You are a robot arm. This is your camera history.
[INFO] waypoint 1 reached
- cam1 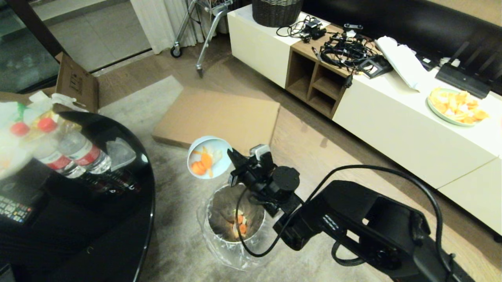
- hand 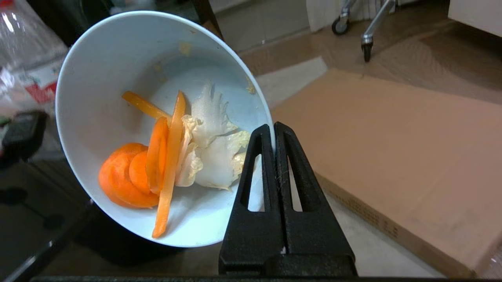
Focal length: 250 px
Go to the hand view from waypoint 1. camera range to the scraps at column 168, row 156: 157 millimetres
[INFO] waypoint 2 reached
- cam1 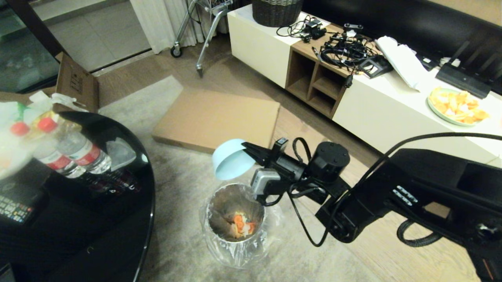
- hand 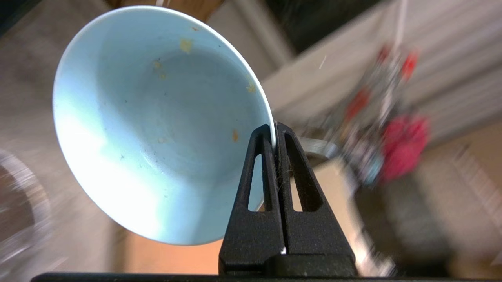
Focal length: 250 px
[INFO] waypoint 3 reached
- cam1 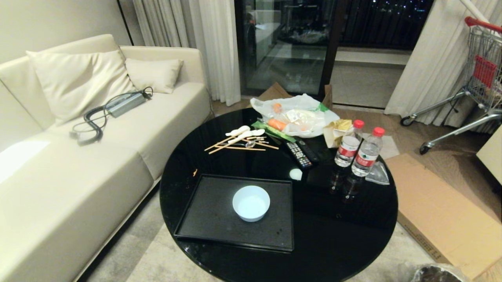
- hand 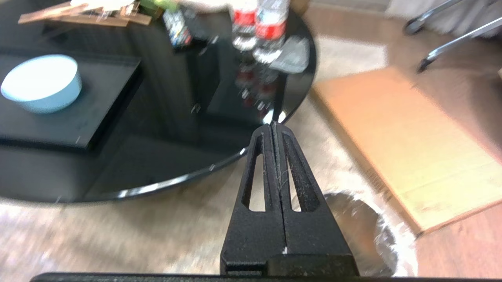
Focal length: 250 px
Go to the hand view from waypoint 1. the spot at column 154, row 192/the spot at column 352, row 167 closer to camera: The spot at column 154, row 192
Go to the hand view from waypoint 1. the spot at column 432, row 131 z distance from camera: 657 millimetres
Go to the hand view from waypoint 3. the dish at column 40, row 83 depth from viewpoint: 454 millimetres
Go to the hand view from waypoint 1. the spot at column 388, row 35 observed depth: 1298 millimetres
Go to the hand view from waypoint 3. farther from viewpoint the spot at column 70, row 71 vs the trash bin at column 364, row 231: The trash bin at column 364, row 231
